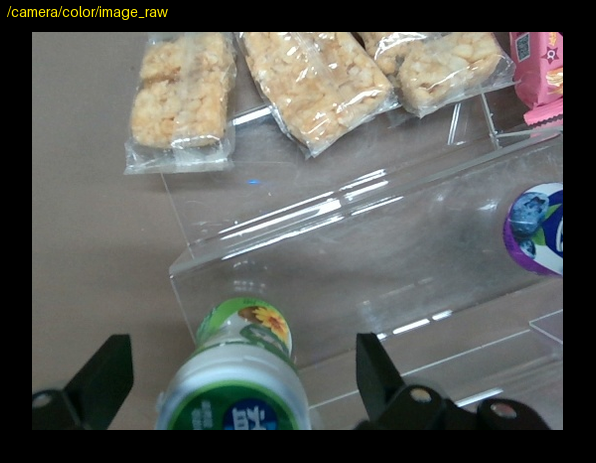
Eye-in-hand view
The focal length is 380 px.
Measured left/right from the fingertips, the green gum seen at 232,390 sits 0.1 inches to the left.
